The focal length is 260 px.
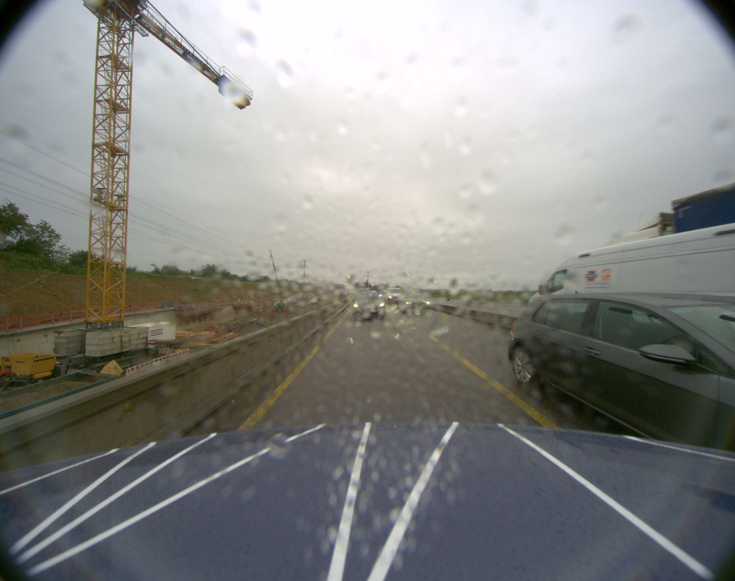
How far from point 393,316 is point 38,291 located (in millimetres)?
46074

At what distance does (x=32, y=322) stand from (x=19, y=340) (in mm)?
1846

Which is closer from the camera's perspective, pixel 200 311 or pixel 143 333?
pixel 143 333

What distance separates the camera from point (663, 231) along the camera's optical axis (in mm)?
7961

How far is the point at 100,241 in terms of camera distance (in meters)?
21.9

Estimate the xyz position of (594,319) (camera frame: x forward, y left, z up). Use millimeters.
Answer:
(2939, -2567, -295)

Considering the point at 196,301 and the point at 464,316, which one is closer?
the point at 464,316

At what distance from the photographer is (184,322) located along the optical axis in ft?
152

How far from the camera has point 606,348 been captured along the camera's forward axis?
3178 millimetres

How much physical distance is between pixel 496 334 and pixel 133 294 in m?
55.7

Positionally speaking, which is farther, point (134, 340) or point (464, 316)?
point (134, 340)

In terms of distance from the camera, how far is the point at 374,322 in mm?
13350

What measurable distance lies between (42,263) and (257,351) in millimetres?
55691

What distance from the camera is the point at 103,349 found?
2067cm

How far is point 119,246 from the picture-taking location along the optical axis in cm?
2276

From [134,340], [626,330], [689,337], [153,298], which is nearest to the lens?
[626,330]

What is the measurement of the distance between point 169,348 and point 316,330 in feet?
87.1

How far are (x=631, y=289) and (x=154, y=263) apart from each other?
278 feet

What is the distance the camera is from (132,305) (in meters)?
36.0

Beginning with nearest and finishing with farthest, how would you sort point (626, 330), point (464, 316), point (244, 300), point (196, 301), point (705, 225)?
point (626, 330) < point (705, 225) < point (464, 316) < point (196, 301) < point (244, 300)

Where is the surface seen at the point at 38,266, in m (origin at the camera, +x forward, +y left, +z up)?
(36.08, 46.18, 3.72)

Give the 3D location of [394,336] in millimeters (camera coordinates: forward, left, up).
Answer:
(9155, -905, -1537)

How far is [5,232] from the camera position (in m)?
47.2
